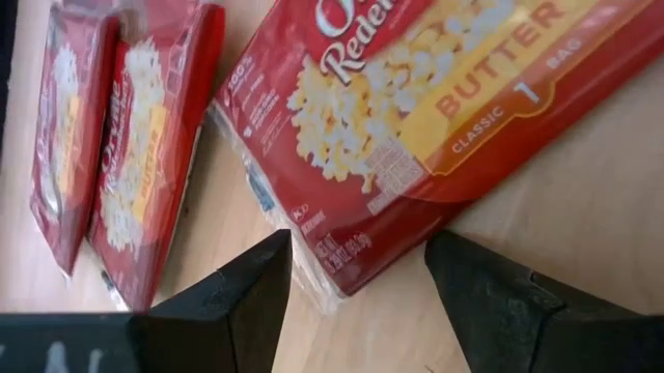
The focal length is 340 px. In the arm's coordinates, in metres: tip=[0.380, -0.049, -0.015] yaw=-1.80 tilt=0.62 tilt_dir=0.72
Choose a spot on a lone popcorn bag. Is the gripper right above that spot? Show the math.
Lone popcorn bag: pixel (436, 104)
Going straight down, the gripper lands at: (365, 248)
Offset right in the image ≈ 0.025 m
Offset up in the image ≈ 0.041 m
Image right, in the arm's axes = (cos(yaw), sin(yaw)) = (cos(-1.80), sin(-1.80)) = (-0.227, -0.974)
Image up, in the arm's axes = (-sin(yaw), cos(yaw)) = (0.974, -0.227)
Move = offset right * image right + offset up * image up = 0.025 * (-0.227, -0.974) + 0.041 * (0.974, -0.227) = (0.034, -0.034) m
Target = tip + move = (0.380, -0.049) + (0.034, -0.034) = (0.414, -0.083) m
Distance to move = sqrt(0.034^2 + (-0.034)^2) = 0.048 m
Lined up (within 0.02 m)? 0.048 >= 0.02, so no
